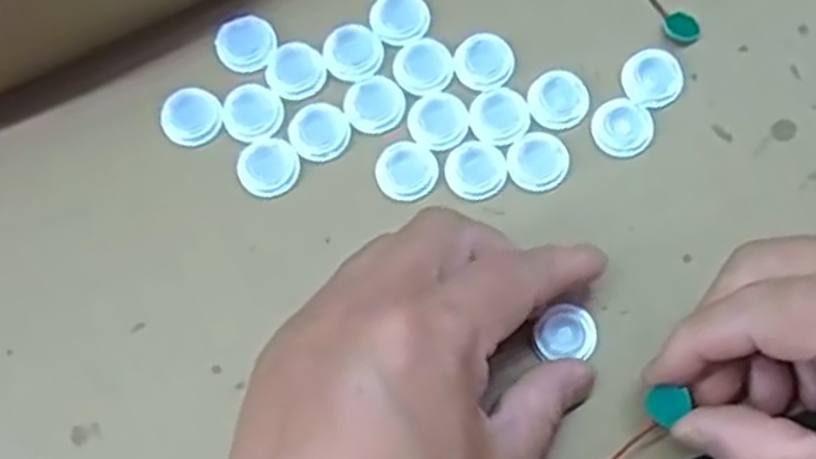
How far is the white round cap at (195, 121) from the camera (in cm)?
34.3
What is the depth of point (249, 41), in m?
0.348
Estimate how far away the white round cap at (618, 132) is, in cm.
34.3
